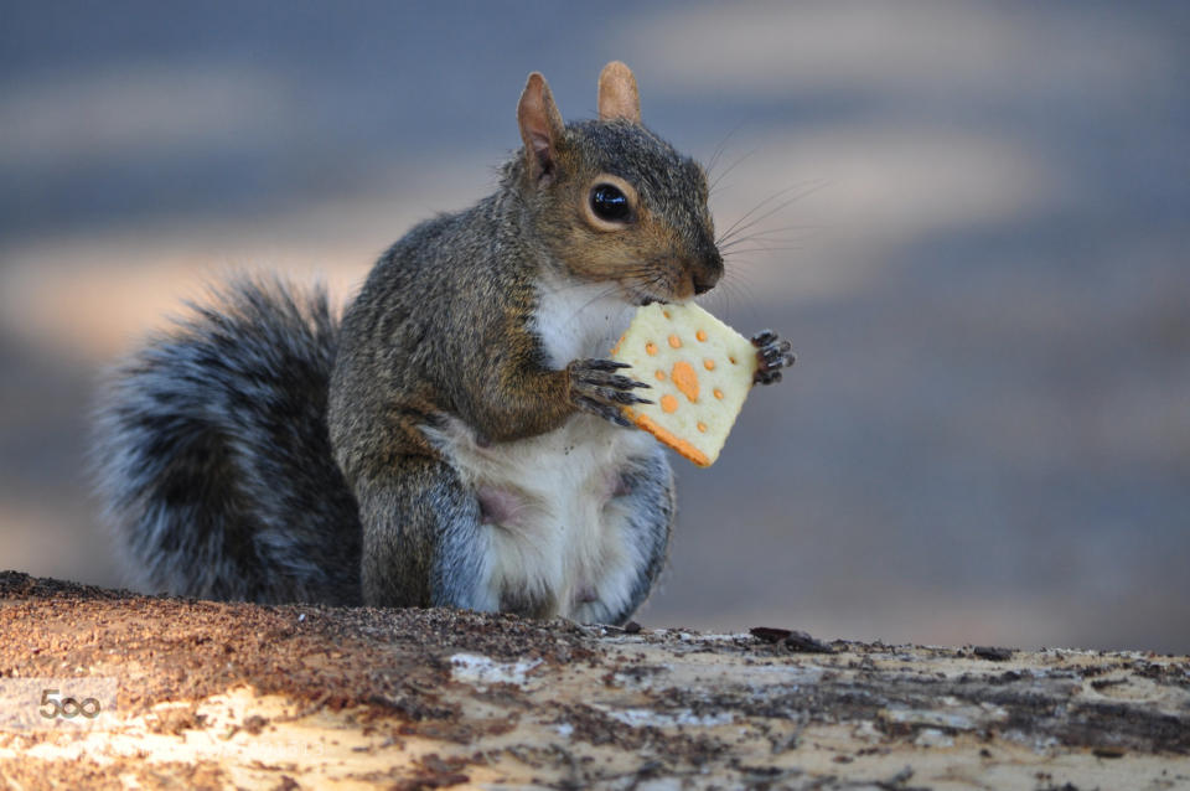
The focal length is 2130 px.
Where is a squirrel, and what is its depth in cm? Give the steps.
Pixel: (429, 399)
Endpoints: (127, 563), (717, 251)
Span in pixels = √((717 - 127)² + (563 - 251)²) = 667 px
Real span ≈ 22.3 cm
Distance = focal length × real span / span in pixels = 2130 × 22.3 / 667 = 71.2 cm
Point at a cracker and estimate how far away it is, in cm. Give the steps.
Pixel: (687, 377)
Endpoints: (663, 305), (713, 463)
Span in pixels = √((713 - 663)² + (463 - 305)²) = 166 px
Real span ≈ 5.2 cm
Distance = focal length × real span / span in pixels = 2130 × 5.2 / 166 = 66.7 cm
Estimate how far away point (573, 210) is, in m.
0.69
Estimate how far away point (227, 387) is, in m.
0.80
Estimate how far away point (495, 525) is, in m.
0.70
